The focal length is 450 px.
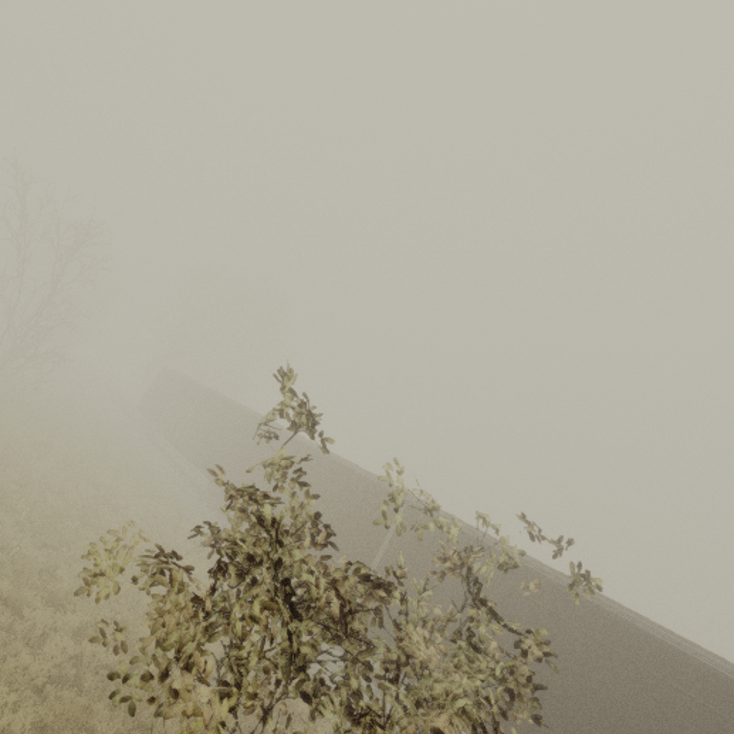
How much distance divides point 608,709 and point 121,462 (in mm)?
21033

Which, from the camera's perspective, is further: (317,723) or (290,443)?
(290,443)

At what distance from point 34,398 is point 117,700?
91.5 ft

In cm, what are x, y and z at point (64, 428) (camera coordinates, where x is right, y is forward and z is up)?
(-1547, 2274, -308)

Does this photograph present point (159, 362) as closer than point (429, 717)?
No

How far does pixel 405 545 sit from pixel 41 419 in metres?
18.9

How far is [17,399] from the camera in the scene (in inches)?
908

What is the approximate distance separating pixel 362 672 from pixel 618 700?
22.7 ft

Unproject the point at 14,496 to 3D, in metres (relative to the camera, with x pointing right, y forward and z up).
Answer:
(-10.20, 12.92, -3.71)

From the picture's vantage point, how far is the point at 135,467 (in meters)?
22.3

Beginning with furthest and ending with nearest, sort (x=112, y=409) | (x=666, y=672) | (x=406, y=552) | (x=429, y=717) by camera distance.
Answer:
1. (x=112, y=409)
2. (x=406, y=552)
3. (x=666, y=672)
4. (x=429, y=717)

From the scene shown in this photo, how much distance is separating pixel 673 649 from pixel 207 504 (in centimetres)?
1932

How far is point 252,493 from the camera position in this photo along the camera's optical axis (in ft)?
11.5

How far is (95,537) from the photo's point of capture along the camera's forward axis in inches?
505

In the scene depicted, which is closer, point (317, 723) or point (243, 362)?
point (317, 723)

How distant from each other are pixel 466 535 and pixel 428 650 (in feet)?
26.9

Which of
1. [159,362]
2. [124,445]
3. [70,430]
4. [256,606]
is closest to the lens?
[256,606]

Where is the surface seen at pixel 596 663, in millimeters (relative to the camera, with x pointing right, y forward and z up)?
(4451, 9350, -5762)

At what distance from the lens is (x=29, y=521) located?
12.1 m

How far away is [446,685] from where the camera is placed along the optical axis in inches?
154

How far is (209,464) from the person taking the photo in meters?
22.7

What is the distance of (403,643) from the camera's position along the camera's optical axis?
4128 mm
